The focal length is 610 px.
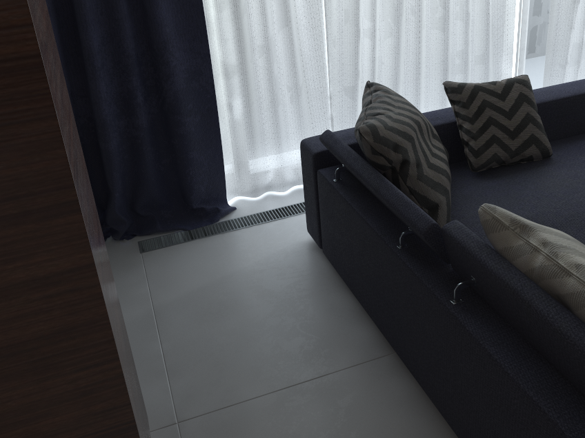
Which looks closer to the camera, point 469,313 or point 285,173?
point 469,313

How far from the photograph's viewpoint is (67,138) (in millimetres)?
1162

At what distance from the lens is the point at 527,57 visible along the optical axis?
359cm

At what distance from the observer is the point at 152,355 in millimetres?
2258

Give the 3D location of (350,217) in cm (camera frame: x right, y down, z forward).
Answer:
(21, -1, 222)

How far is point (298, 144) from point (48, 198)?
6.97 feet

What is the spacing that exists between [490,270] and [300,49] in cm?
177

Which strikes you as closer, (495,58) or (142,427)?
(142,427)

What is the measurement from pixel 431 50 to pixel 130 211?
177cm

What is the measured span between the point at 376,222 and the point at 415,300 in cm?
33

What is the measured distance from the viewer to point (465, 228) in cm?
168

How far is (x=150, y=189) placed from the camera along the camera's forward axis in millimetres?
2938

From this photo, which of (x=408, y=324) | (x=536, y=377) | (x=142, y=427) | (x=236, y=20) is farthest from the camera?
(x=236, y=20)

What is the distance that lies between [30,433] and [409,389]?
3.79 feet

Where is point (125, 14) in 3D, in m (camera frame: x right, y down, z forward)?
(-0.71, -0.87, 2.51)

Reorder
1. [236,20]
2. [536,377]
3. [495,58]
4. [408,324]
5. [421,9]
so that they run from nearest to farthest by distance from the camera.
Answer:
[536,377], [408,324], [236,20], [421,9], [495,58]

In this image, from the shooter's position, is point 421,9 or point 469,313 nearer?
point 469,313

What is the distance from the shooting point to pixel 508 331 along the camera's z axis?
1566 mm

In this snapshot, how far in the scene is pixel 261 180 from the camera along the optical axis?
3.20 metres

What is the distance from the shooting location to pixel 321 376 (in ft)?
6.90

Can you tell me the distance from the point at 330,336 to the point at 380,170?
63 cm

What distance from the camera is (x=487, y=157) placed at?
8.23 feet

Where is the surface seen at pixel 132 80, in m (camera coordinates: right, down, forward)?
(-0.71, -0.61, 2.65)
